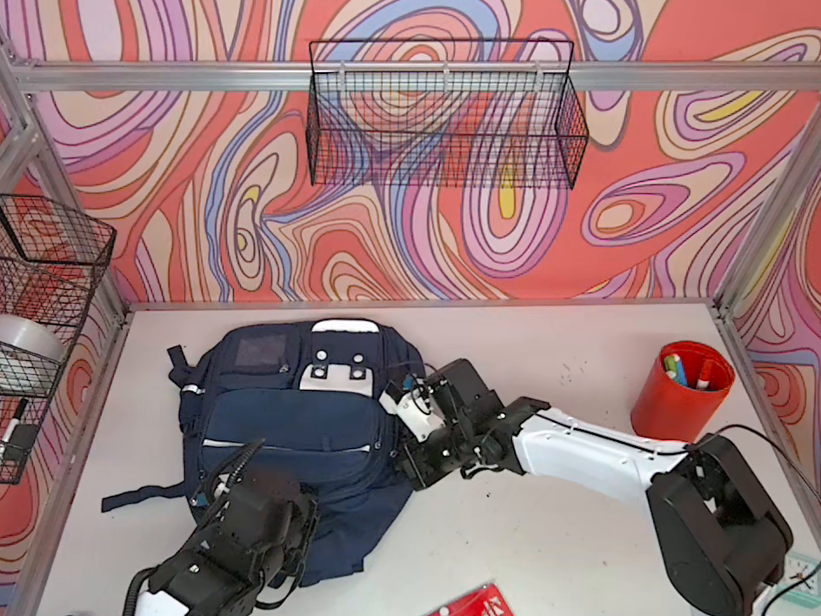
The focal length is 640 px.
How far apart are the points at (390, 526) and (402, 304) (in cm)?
50.9
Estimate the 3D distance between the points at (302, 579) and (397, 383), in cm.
30.0
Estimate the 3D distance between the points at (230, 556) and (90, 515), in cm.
43.9
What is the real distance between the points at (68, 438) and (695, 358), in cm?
103.9
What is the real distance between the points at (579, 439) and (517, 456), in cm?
8.4
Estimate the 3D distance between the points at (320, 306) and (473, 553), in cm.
59.2
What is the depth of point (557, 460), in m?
0.652
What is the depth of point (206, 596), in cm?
56.8
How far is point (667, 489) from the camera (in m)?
0.516
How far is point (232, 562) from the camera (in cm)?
61.7
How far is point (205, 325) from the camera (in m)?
1.285
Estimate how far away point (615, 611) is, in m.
0.871
